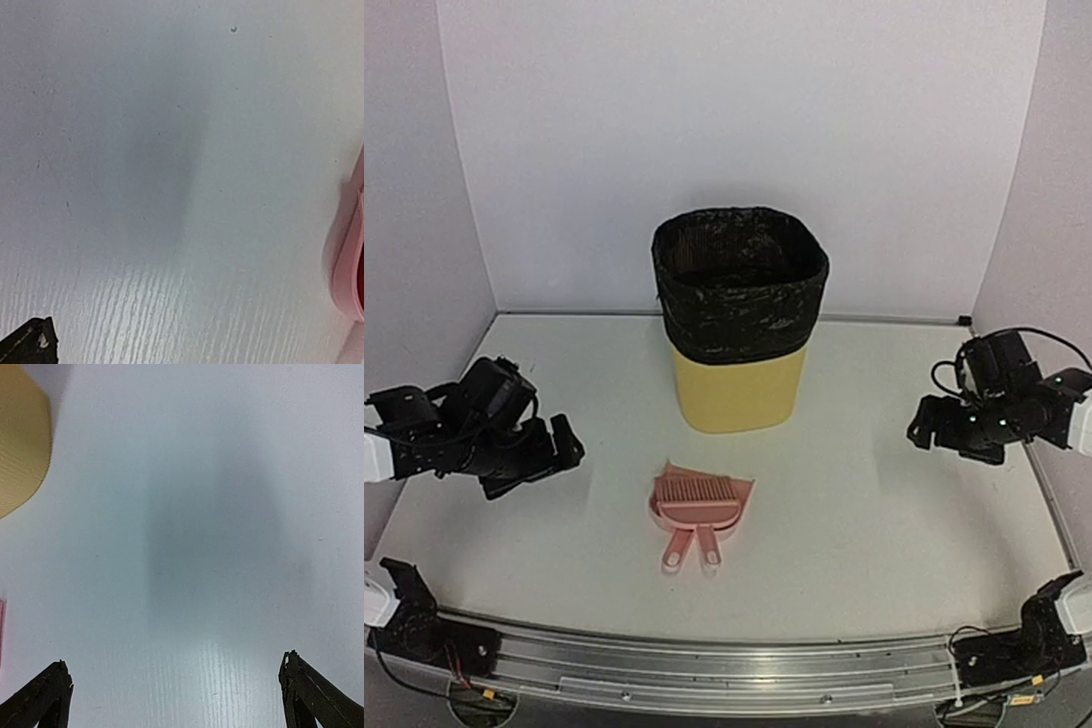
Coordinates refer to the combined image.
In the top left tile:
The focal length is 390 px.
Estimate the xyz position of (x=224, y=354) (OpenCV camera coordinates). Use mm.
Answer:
(24, 108, 230)

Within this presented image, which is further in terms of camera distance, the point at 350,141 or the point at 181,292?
the point at 350,141

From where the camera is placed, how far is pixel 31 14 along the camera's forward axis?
0.199 m

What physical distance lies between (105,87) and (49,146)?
45 mm

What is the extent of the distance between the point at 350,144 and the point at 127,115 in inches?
6.00

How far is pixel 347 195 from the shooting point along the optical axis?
0.831 ft

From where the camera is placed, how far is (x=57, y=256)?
205 mm

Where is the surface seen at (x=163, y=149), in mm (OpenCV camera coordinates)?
(-10, -18, 220)

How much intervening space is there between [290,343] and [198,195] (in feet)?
0.392

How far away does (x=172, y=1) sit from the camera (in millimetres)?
221

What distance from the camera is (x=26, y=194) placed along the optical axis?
201mm

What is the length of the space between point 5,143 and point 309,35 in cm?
20.5

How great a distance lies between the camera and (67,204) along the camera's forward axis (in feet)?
0.678

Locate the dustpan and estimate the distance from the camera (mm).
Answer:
(348, 256), 238 mm

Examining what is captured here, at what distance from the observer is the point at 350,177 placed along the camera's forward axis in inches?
10.01

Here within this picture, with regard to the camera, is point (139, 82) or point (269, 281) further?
point (269, 281)

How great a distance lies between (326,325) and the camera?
0.820 feet

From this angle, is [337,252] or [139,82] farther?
[337,252]
